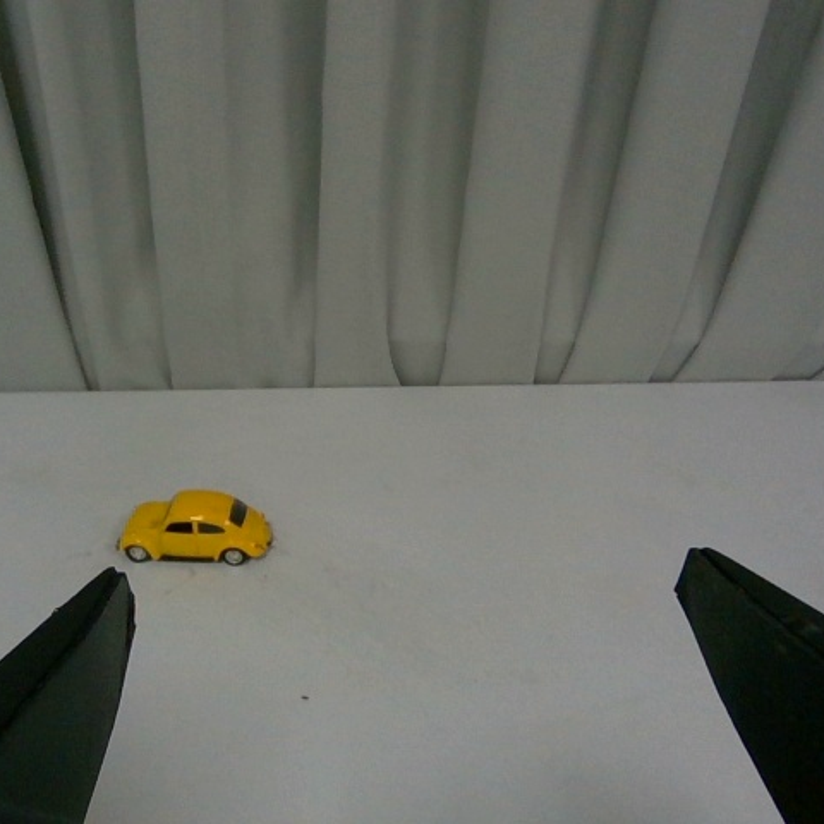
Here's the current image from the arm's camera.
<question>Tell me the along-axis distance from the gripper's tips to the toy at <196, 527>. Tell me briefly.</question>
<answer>Looks like 273 millimetres.</answer>
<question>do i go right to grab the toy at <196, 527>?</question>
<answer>nope</answer>
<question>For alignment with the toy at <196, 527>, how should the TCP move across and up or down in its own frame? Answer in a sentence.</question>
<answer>It's 90 millimetres left and 213 millimetres down.</answer>
